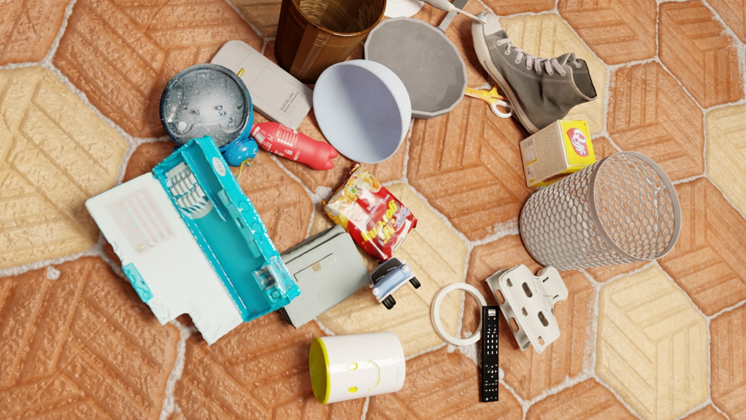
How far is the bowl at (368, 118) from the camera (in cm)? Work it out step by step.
Edges: (361, 59), (361, 163)
Physical size: about 14.9 cm
Apparent size = 163 - 59 = 104 px
Focal length: about 530 px
Distance from the camera = focal length * physical size / apparent size = 530 * 14.9 / 104 = 75.9 cm
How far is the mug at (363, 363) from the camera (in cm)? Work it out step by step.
Edges: (309, 367), (405, 367)
Physical size: about 12.5 cm
Apparent size = 405 - 309 = 96 px
Distance from the camera = focal length * physical size / apparent size = 530 * 12.5 / 96 = 69.0 cm
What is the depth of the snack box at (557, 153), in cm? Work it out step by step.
Edges: (523, 167), (590, 135)
Physical size: about 12.2 cm
Apparent size = sqrt((590 - 523)^2 + (167 - 135)^2) = 74 px
Distance from the camera = focal length * physical size / apparent size = 530 * 12.2 / 74 = 87.4 cm
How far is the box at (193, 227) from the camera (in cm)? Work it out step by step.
Edges: (158, 162), (250, 321)
Physical size: about 22.5 cm
Apparent size = sqrt((250 - 158)^2 + (321 - 162)^2) = 184 px
Distance from the camera = focal length * physical size / apparent size = 530 * 22.5 / 184 = 64.8 cm
